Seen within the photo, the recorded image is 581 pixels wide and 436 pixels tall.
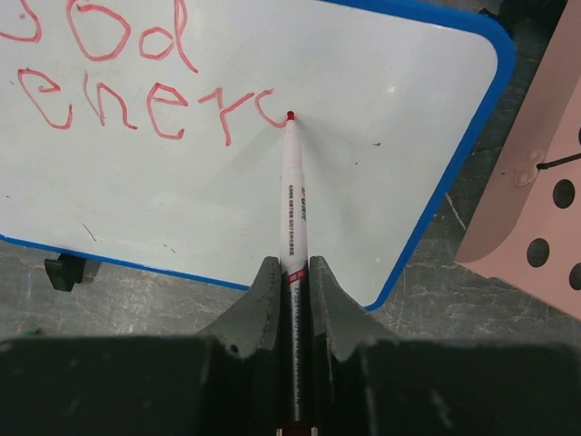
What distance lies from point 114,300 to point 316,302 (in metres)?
0.27

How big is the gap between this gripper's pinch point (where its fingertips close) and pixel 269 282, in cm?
3.7

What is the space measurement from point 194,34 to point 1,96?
0.11 meters

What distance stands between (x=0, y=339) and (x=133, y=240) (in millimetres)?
156

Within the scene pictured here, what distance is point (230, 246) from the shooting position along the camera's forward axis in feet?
0.86

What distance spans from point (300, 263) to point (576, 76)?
0.624 ft

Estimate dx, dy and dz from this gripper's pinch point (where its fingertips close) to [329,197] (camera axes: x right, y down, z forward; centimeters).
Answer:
(1.8, -2.9, 6.8)

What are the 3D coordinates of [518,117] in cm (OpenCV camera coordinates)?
(14.0, -6.1, 23.5)

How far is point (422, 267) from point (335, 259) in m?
0.10

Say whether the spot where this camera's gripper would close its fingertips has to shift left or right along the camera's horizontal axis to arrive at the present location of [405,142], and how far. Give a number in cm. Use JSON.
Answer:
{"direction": "right", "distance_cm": 5.1}

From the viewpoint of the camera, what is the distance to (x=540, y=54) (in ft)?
1.03

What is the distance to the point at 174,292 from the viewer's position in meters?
0.32

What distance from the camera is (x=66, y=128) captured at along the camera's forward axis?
20.9cm

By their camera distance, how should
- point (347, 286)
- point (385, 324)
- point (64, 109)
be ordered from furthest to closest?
point (385, 324) → point (347, 286) → point (64, 109)

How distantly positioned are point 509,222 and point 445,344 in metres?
0.20

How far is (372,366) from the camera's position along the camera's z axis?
0.106 ft

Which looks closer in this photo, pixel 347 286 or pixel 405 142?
pixel 405 142

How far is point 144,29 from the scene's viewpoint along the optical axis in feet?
0.54

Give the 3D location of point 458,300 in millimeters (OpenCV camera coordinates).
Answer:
(138, 67, 315)

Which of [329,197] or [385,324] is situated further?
[385,324]

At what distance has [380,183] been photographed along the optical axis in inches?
8.02

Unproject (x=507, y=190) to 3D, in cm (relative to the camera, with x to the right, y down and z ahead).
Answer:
(12.3, -1.6, 21.6)

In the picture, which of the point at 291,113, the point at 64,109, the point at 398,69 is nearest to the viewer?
the point at 398,69

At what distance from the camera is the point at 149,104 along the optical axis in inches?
7.51

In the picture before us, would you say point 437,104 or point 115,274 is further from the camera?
point 115,274

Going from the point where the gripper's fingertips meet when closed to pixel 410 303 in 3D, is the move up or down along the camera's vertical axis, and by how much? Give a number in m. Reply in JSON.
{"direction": "down", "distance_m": 0.052}

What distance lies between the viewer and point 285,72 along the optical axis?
16.7 centimetres
